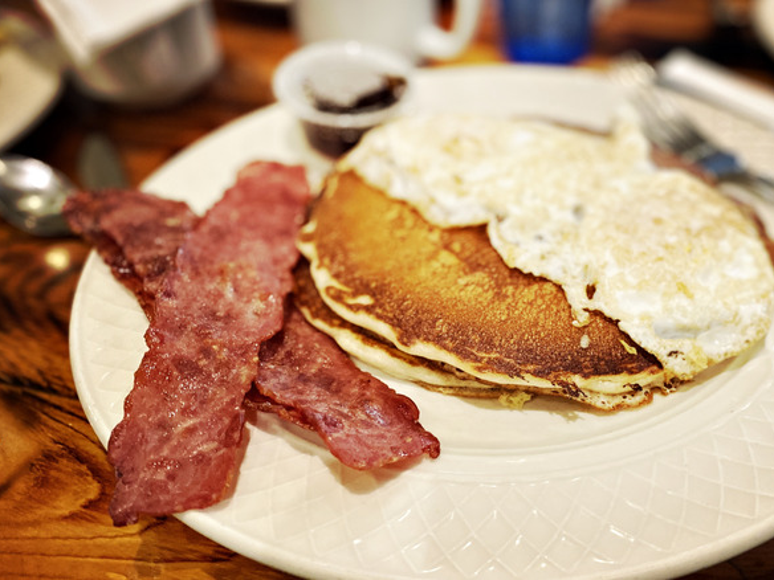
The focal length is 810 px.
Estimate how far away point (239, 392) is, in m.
0.232
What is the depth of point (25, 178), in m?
0.319
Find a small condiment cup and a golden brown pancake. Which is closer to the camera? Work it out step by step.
Small condiment cup: pixel (341, 90), depth ≈ 33.3 cm
Golden brown pancake: pixel (461, 302), depth ≈ 25.6 cm
Comparison: 25.6 < 33.3
Closer: golden brown pancake
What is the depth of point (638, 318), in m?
0.250
